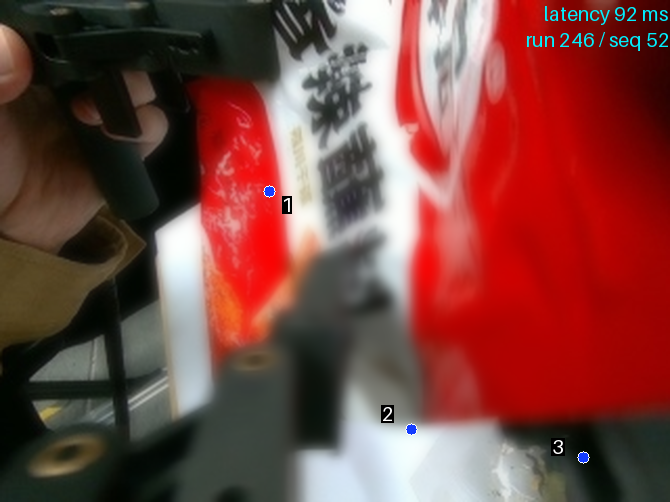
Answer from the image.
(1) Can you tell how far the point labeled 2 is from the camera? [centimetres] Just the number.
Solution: 20.3
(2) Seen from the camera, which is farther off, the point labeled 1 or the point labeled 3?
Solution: point labeled 1
